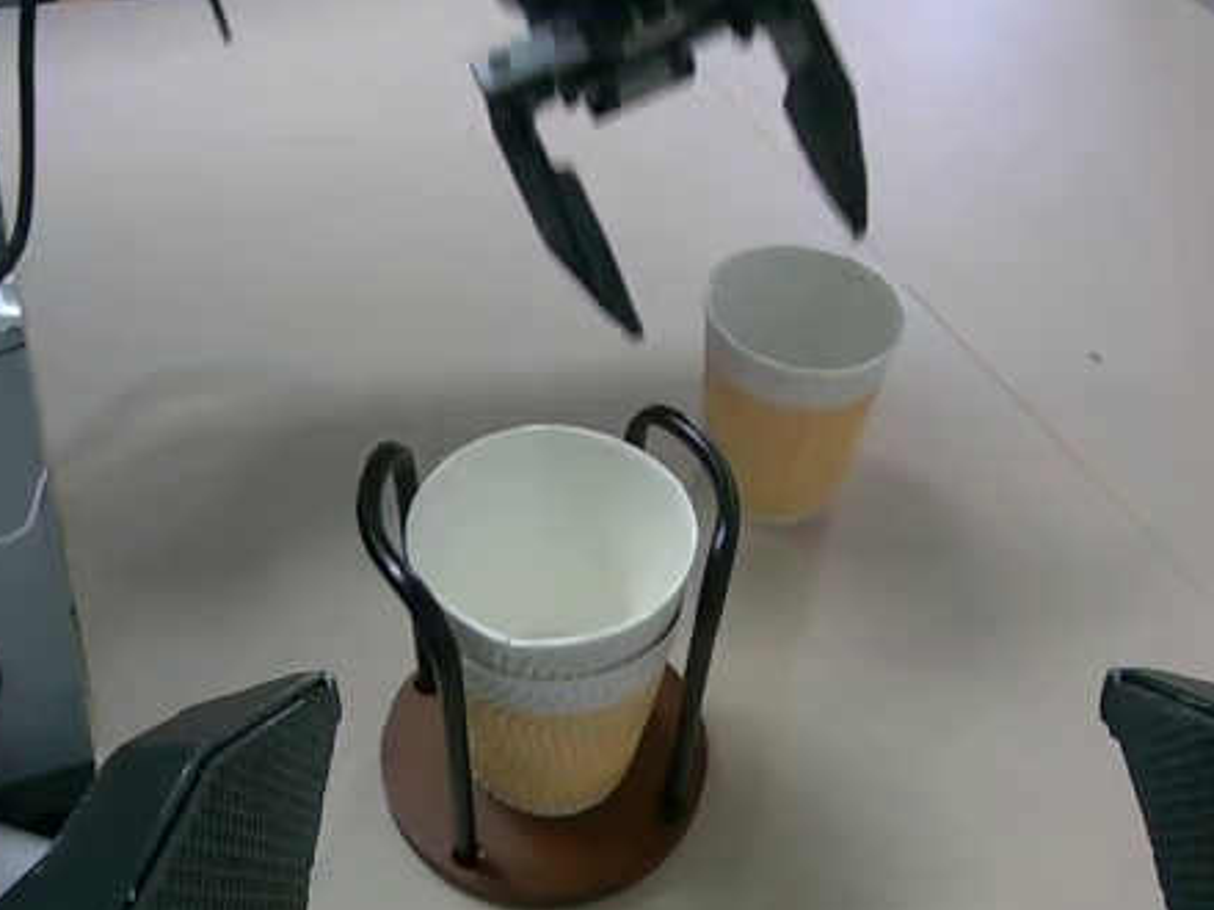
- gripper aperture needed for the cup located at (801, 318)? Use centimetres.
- Roughly 5.8 cm.
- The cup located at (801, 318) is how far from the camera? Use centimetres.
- Roughly 40.3 cm.
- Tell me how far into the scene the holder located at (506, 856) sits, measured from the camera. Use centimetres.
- Roughly 32.3 cm.
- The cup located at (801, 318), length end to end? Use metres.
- Roughly 0.099 m.
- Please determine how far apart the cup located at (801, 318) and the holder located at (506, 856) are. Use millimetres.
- Roughly 222 mm.
